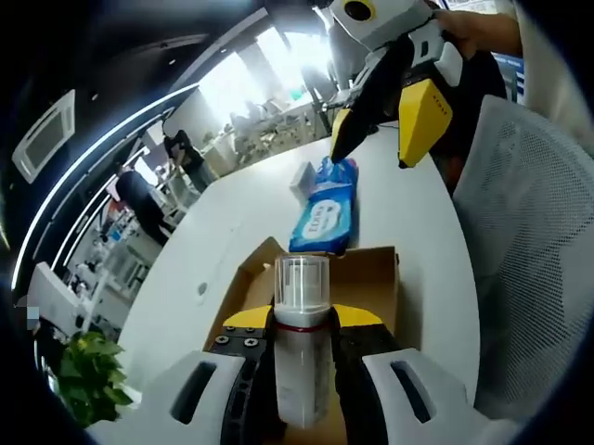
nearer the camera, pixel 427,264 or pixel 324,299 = pixel 324,299
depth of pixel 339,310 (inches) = 4
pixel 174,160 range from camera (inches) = 81
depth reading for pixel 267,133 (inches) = 148
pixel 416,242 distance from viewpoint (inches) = 11
